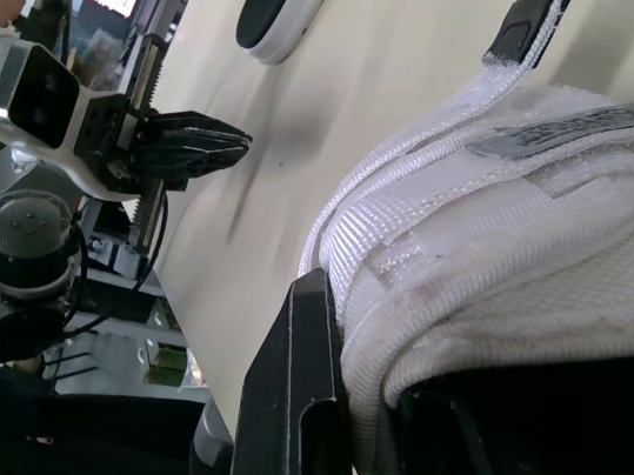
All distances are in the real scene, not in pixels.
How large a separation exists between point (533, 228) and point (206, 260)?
0.908 ft

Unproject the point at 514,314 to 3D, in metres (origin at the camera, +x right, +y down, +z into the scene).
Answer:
(0.026, 0.010, 0.059)

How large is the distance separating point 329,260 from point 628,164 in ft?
0.159

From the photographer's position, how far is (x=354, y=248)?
0.074 metres

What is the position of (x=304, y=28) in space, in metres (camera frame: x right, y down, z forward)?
(-0.009, -0.142, 0.313)

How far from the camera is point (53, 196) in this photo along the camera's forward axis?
12.67 inches

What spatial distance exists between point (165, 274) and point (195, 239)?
4.9 centimetres

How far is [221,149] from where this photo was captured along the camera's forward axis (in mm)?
239

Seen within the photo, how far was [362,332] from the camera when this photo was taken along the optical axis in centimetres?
6.1

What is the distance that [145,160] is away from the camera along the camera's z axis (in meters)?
0.259

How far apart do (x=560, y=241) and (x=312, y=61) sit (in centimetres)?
25.4

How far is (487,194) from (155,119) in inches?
9.15

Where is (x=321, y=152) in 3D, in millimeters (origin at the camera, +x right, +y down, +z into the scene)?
(2, -44, 241)

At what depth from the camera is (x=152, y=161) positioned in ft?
0.847

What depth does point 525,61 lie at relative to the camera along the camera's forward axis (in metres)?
0.095

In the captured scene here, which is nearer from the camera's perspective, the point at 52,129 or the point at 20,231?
the point at 52,129

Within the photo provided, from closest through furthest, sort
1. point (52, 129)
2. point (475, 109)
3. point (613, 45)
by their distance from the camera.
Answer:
point (475, 109), point (613, 45), point (52, 129)

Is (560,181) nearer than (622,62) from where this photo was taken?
Yes

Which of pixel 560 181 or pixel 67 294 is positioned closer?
pixel 560 181

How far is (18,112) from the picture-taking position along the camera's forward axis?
0.217m

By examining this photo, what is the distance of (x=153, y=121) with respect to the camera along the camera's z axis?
10.18 inches

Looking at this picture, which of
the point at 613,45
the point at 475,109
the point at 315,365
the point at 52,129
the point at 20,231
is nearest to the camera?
the point at 315,365

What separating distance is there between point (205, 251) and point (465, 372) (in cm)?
28.2
